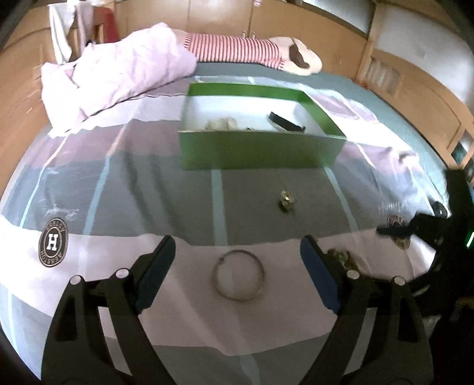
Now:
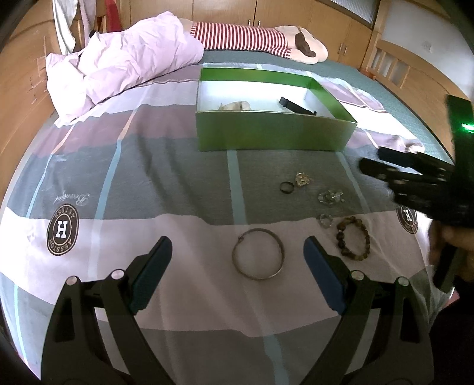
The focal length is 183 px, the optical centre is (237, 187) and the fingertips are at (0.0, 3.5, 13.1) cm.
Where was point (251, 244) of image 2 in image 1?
[231, 266]
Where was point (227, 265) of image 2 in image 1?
[206, 285]
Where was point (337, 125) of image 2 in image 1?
[326, 141]
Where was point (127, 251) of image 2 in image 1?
[112, 268]
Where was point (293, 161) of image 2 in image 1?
[279, 179]
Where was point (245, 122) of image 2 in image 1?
[230, 141]
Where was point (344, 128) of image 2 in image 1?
[333, 144]
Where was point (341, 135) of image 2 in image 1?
[329, 151]
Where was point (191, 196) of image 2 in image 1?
[174, 216]
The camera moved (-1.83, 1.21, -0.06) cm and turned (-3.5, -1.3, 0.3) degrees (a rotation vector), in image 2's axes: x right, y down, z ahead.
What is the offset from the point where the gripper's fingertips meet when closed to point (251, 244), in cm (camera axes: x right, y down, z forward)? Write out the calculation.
In image 1: (231, 266)
Lens distortion: too large to triangulate
Depth by eye ≈ 19.7 cm
Right of the camera ≈ 1.6 cm
Down from the camera ≈ 6.3 cm
From the fingertips = (right, down, depth) − fingertips = (1.6, 6.3, 19.7) − (0.0, 3.5, 13.1) = (1.6, 2.8, 6.6) cm
Is that point where the fingertips would close? no
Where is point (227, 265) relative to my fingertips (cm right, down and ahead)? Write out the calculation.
In image 1: (206, 285)
Lens distortion: too large to triangulate
Depth by eye ≈ 18.1 cm
Right of the camera ≈ -1.0 cm
Down from the camera ≈ 8.2 cm
From the fingertips = (right, down, depth) − fingertips = (-1.0, 8.2, 18.1) − (0.0, 3.5, 13.1) = (-1.0, 4.7, 5.0) cm
Is that point where the fingertips would close? no
